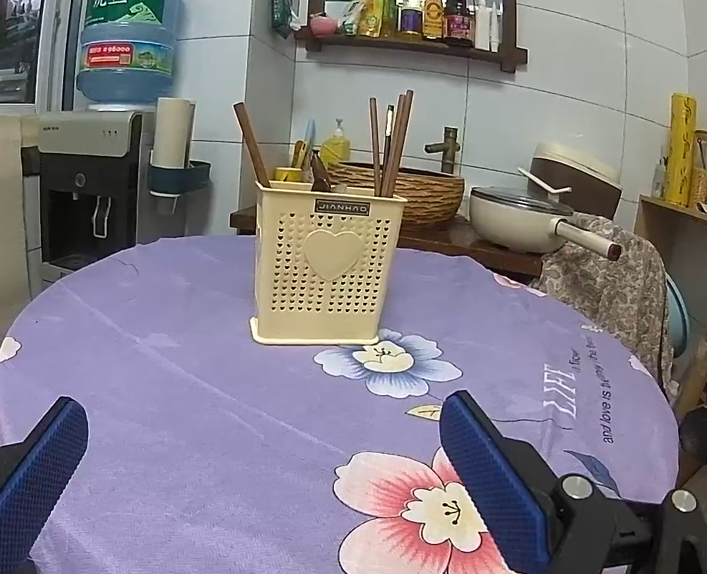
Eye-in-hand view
1. What's the spatial distance between the point at [429, 452] and the point at [618, 154]? [cm]
144.0
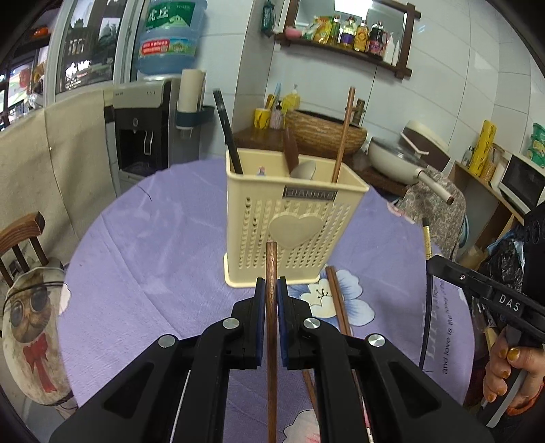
2. What's the spatial distance between the point at [379, 128] and the point at [348, 378]? [cm]
127.5
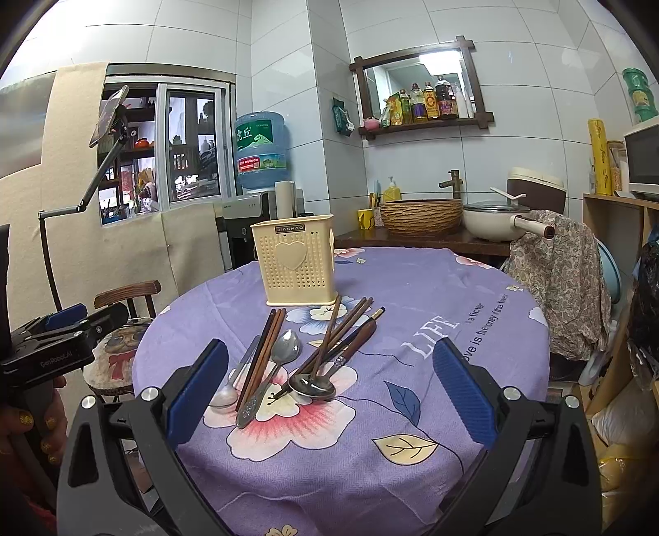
3. What's the spatial distance between the point at [411, 238] and the point at [391, 389]? [cm]
84.1
